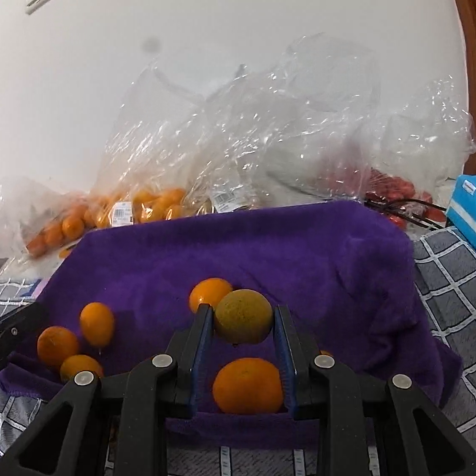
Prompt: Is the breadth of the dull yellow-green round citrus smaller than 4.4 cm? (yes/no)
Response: Yes

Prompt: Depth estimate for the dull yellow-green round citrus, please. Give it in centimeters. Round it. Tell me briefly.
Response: I'd say 11 cm.

